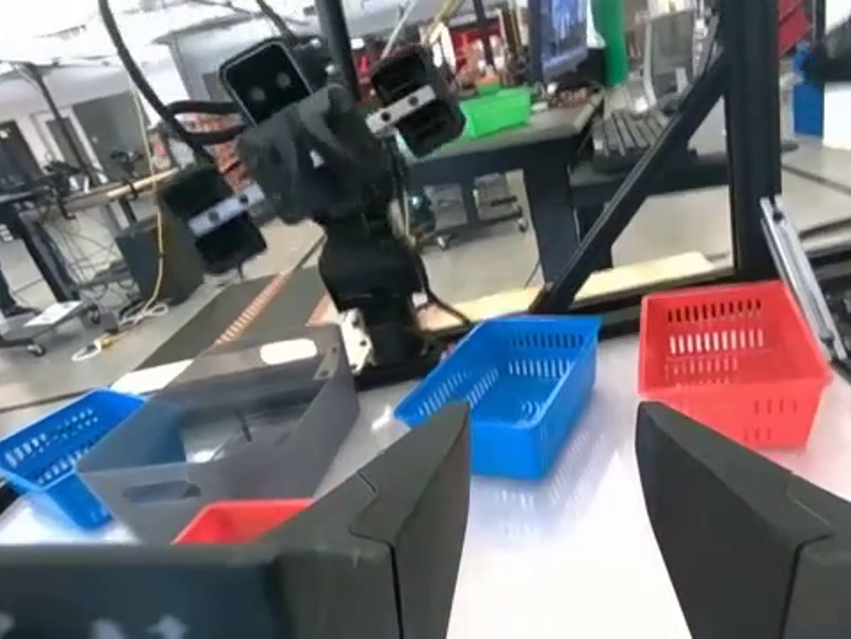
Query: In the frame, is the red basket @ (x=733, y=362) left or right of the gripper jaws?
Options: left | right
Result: right
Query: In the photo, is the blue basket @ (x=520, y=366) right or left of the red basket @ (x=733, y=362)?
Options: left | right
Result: left
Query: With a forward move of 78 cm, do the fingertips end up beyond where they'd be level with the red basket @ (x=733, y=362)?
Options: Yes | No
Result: Yes
